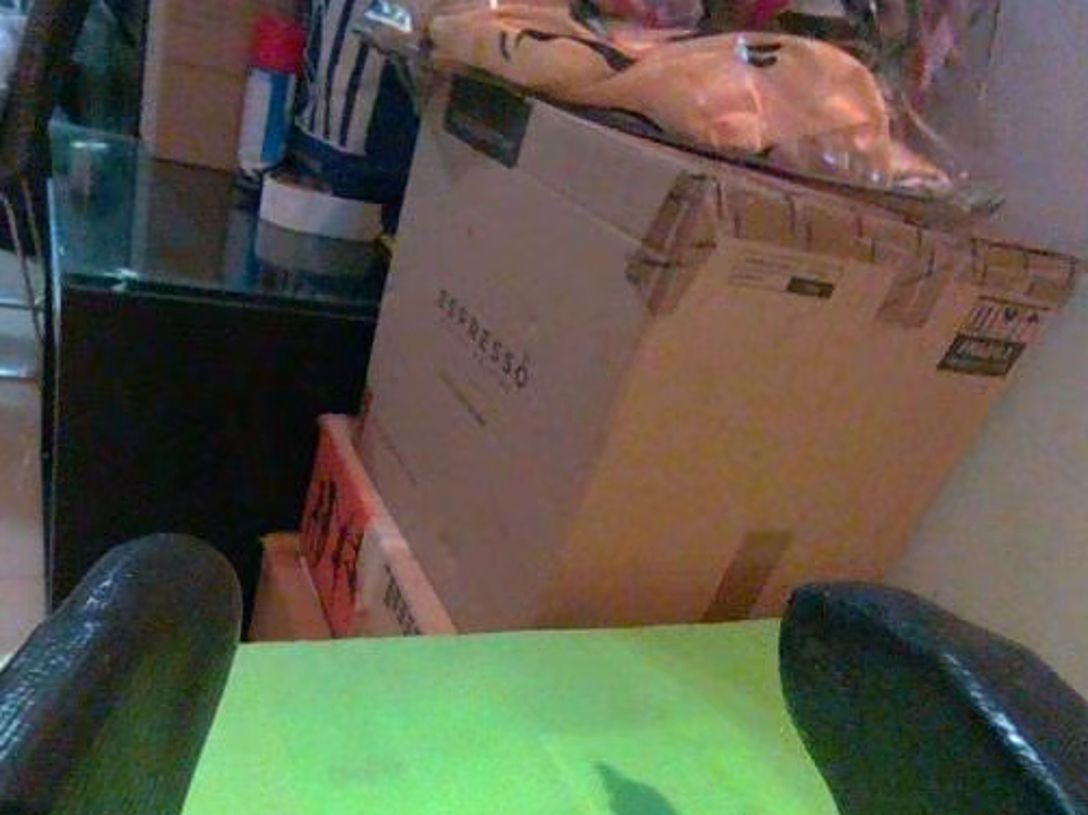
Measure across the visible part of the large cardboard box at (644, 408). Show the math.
Physical size ≈ 44.3 cm
Edges: (378, 329), (932, 494)
Size in pixels = √((932 - 378)² + (494 - 329)²) = 578 px
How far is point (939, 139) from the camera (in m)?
0.620
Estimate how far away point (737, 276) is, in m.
0.441
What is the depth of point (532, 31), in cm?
53.2
